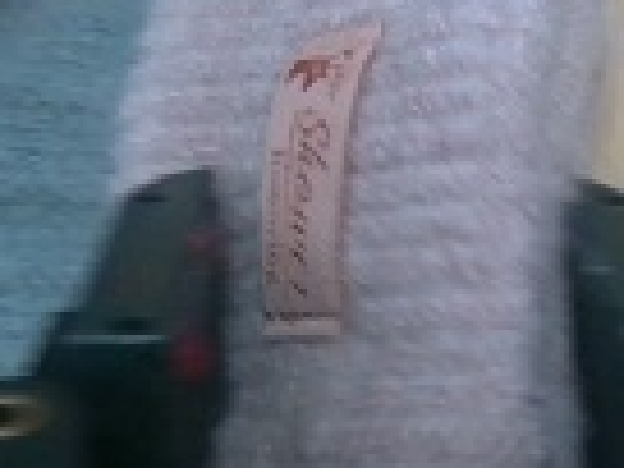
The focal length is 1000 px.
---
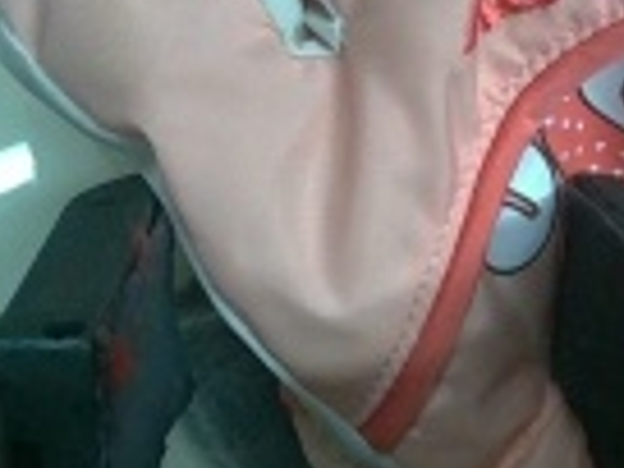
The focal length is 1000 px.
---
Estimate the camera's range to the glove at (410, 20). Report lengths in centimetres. roughly 9.0 centimetres
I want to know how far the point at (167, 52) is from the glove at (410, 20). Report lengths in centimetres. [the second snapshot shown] roughly 2.3 centimetres
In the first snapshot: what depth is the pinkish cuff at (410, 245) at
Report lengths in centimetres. roughly 9.1 centimetres
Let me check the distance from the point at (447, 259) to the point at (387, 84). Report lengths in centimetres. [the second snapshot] roughly 1.7 centimetres
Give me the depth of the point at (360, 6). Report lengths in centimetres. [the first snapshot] roughly 10.3 centimetres
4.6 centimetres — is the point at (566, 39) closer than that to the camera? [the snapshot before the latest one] no
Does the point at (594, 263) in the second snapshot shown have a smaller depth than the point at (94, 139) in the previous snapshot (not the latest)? yes
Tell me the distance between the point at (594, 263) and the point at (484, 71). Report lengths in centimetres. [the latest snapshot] roughly 2.0 centimetres
